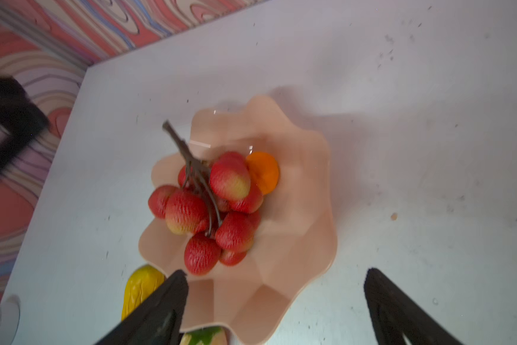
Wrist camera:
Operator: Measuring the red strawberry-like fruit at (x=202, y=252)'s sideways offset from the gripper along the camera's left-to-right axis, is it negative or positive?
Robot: negative
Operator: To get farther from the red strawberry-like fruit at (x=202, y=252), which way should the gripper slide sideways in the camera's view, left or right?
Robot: right
